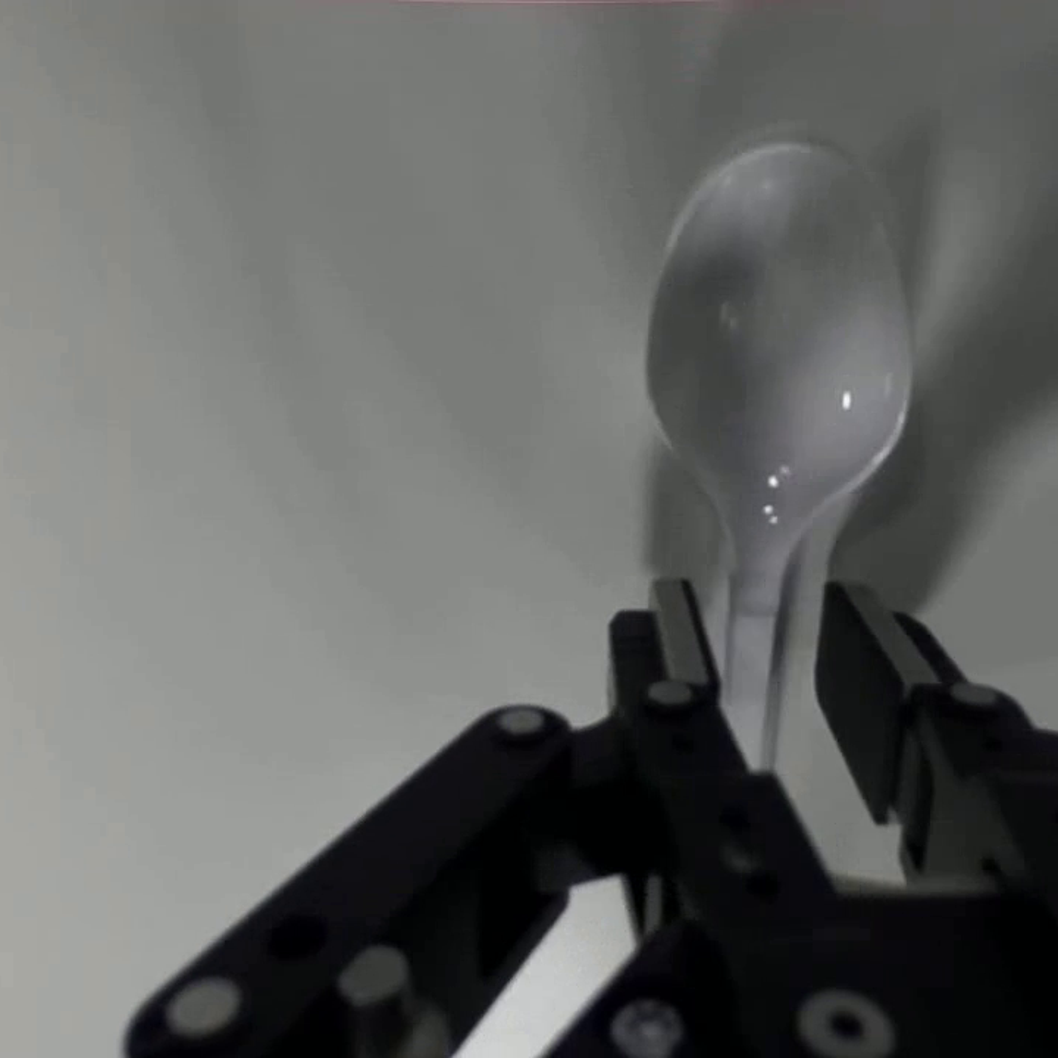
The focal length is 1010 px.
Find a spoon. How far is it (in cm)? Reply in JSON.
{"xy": [776, 369], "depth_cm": 15.4}
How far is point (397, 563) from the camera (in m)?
0.18
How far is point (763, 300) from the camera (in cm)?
15.1
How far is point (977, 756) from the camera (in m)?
0.11
